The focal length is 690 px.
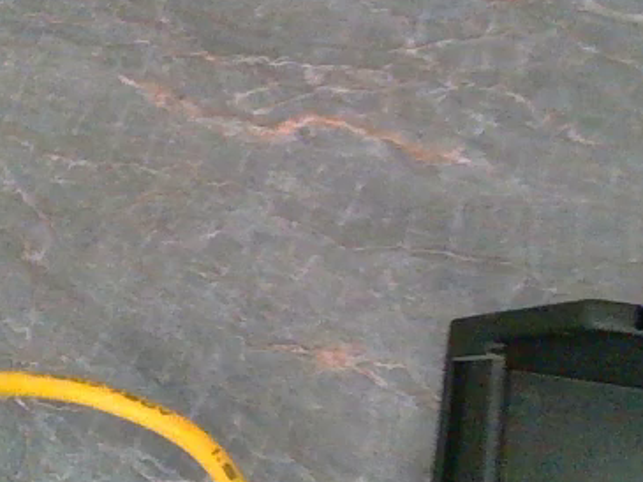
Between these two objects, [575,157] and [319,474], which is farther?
[575,157]

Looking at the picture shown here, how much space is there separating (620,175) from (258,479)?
0.197 meters

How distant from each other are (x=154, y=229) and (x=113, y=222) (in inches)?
0.87

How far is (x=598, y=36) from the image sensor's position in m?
0.318

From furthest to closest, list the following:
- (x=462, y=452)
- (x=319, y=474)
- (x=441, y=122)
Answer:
(x=441, y=122) > (x=319, y=474) > (x=462, y=452)

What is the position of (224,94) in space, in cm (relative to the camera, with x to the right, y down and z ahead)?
(-4.8, -7.2, 34.3)

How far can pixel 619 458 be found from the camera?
0.843ft

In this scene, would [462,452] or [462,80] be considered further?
[462,80]

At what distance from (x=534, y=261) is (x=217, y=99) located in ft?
0.553

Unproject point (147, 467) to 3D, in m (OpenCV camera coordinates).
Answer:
(-0.076, 0.098, 0.289)

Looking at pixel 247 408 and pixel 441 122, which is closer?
pixel 247 408

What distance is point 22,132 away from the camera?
35.9cm

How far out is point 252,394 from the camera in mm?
292

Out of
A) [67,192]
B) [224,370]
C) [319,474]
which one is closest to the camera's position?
[319,474]

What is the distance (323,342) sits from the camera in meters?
0.294

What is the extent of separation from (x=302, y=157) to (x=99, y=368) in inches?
5.33

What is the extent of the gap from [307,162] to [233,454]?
0.136 meters

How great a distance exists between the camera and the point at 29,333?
320 mm

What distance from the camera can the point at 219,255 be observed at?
31.5 cm

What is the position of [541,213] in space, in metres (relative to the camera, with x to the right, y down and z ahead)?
(0.092, -0.011, 0.296)

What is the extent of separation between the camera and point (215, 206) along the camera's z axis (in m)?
0.324

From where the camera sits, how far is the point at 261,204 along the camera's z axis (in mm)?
320

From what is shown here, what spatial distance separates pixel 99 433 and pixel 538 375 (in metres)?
0.189
